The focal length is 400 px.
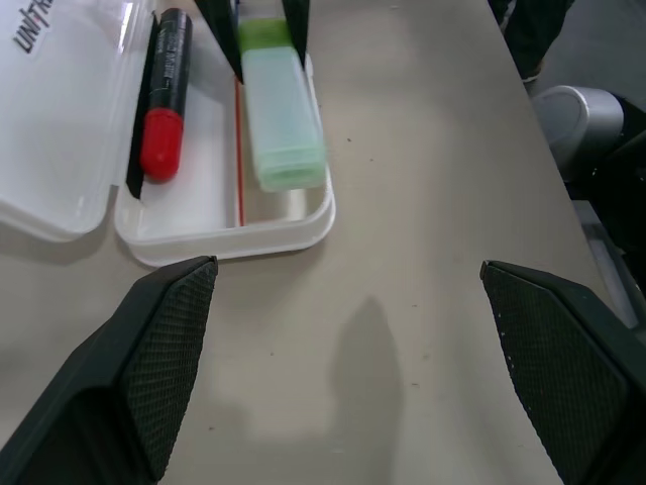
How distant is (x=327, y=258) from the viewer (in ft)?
0.527

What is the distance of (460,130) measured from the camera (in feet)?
0.638

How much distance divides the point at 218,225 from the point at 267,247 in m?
0.026

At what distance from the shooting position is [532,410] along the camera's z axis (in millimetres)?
79

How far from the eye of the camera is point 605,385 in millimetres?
60

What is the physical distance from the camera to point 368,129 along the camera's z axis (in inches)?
7.71

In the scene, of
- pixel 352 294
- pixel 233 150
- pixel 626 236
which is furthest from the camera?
pixel 626 236

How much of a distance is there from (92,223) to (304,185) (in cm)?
8.3

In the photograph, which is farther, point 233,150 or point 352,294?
point 233,150

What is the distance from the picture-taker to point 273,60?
17.0 cm

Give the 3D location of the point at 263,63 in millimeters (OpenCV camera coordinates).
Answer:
(-25, -77, 170)

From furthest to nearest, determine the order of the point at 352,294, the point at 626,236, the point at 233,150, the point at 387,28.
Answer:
the point at 626,236 → the point at 387,28 → the point at 233,150 → the point at 352,294

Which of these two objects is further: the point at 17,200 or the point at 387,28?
the point at 387,28

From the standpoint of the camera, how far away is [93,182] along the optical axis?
0.157m

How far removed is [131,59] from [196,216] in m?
0.097

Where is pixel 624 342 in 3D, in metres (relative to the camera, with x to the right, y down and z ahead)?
(0.048, 0.016, 0.062)

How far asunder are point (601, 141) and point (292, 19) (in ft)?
0.982

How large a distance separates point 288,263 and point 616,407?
0.387ft

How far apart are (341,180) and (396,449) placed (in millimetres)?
110

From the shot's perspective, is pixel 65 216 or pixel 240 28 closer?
pixel 65 216

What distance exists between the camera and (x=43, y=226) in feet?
0.440

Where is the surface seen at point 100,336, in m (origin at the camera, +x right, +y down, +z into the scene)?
(-0.036, 0.015, 0.064)

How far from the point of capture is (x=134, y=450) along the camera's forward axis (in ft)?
0.205
